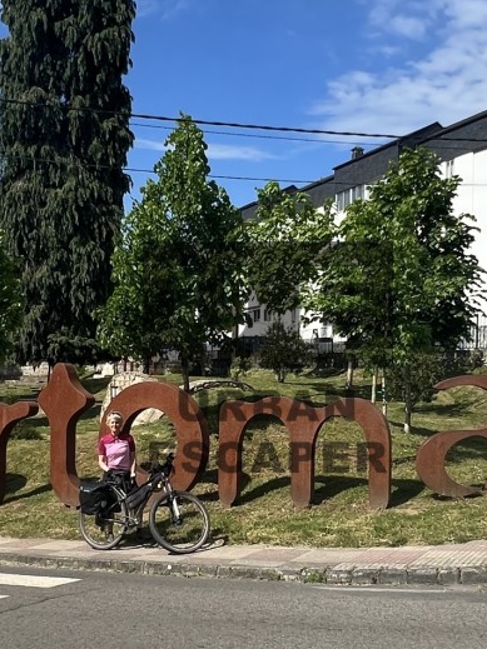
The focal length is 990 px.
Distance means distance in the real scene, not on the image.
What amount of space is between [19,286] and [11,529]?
47.0 ft

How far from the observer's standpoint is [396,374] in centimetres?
1972

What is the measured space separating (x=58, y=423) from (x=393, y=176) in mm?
9677

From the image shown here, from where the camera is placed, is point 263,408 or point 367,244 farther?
point 367,244

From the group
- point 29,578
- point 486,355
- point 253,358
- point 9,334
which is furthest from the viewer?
point 253,358

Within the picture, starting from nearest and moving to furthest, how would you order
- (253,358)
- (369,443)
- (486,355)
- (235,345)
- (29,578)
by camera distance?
(29,578) < (369,443) < (235,345) < (486,355) < (253,358)

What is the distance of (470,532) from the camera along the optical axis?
11915 mm

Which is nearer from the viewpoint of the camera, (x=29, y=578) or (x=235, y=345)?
(x=29, y=578)

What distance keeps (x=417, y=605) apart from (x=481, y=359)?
80.6 feet

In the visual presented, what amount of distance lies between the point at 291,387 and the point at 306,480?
48.5 ft

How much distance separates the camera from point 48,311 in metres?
40.4

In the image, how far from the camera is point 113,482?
40.6ft

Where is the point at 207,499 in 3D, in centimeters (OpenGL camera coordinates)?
(-55, -265, -1484)

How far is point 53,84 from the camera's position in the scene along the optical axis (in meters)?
41.3

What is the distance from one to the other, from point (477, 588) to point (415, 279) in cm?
980

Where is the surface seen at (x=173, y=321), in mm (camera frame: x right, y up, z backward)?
(-1504, 44, -21362)

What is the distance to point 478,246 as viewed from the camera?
46.8 metres

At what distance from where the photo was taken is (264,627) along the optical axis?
776cm

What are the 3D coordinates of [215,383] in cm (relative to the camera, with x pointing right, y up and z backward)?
(-64, -138, -2306)

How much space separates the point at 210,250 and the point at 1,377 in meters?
30.5

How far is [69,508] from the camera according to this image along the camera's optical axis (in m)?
15.3

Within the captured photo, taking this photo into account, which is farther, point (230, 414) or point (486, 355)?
point (486, 355)

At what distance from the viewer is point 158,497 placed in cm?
1234
